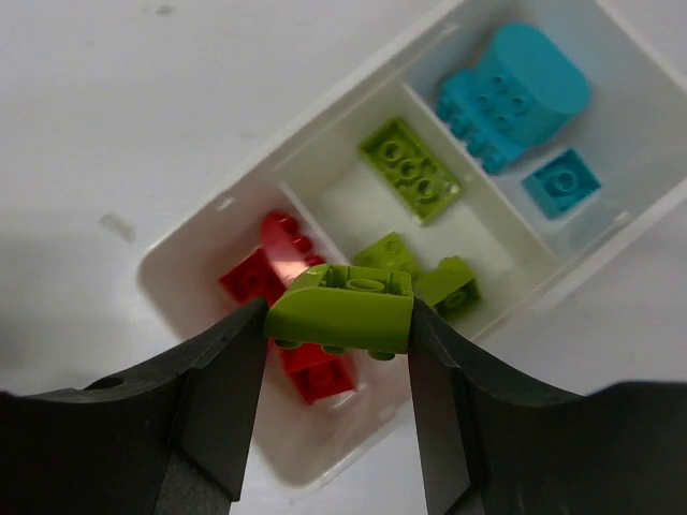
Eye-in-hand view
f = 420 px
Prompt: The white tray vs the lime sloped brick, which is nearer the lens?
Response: Looks like the lime sloped brick.

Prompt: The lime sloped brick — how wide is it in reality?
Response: Around 43mm, I'd say.

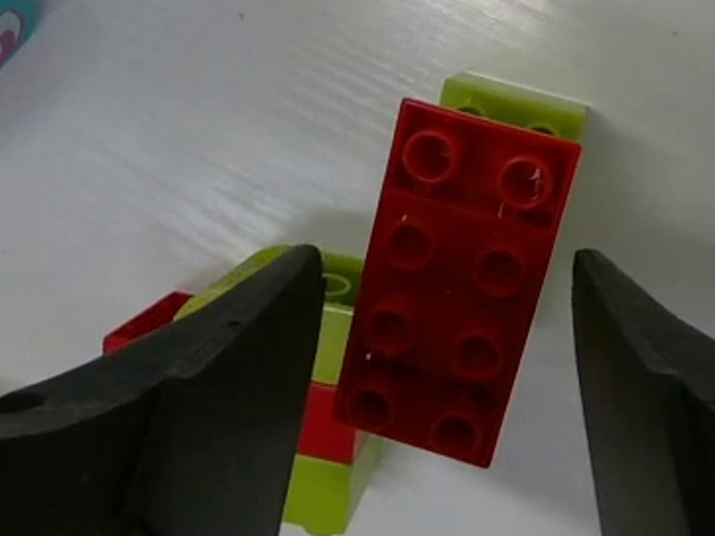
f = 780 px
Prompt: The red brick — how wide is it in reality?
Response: Around 31mm, I'd say.

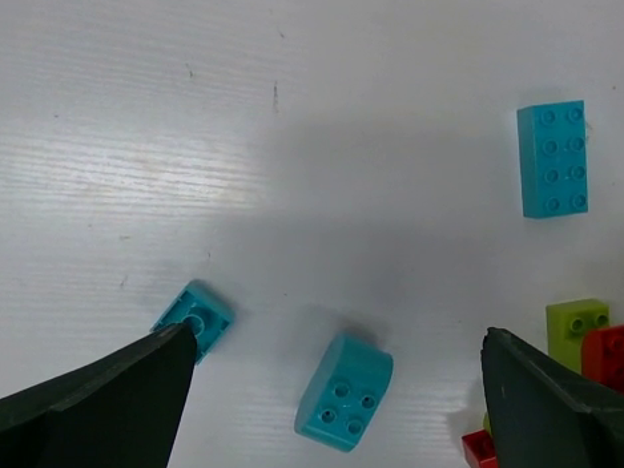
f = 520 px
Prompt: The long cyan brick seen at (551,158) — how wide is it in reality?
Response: Around 36mm, I'd say.

